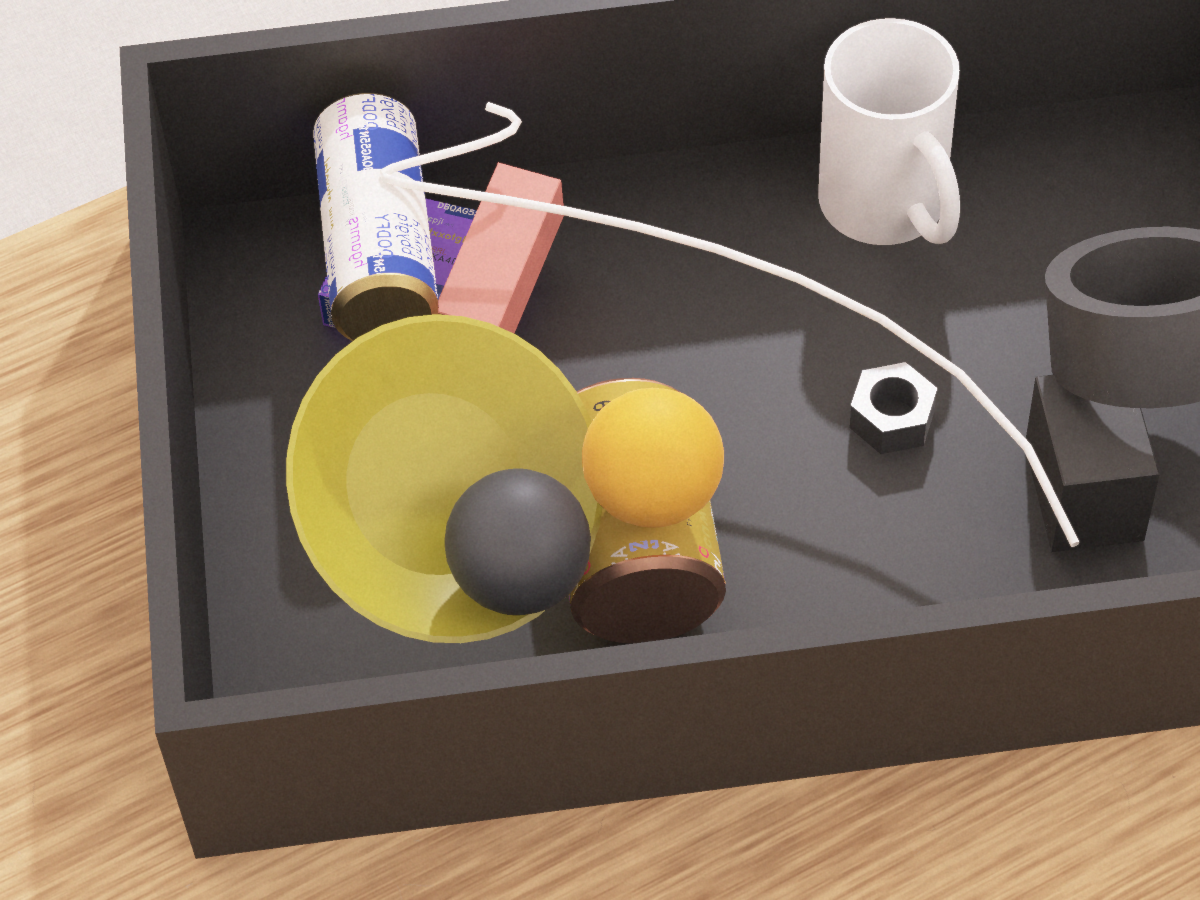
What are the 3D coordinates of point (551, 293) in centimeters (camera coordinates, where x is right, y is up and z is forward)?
(-2.5, 8.2, 152.9)

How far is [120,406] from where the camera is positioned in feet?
4.922

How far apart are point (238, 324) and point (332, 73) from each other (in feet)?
0.460

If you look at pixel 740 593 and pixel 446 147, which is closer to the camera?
pixel 740 593

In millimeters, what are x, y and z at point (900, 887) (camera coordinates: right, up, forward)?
(137, -200, 1334)

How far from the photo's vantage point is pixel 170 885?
134.5cm

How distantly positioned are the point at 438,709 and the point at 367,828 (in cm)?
10.9

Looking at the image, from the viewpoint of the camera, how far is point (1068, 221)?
5.071 feet

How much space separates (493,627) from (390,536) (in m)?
0.064

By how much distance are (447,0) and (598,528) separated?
1.448 meters

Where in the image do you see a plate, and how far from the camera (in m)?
(418, 458), 1.361 m

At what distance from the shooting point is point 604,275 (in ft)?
5.036

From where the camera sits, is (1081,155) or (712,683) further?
(1081,155)

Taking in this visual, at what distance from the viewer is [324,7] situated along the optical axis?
273.0 cm

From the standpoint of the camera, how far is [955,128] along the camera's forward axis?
1.584 meters

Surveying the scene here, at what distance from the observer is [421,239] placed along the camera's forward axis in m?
1.444

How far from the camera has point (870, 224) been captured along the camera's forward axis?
1.528m

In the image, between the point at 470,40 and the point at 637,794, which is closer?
the point at 637,794
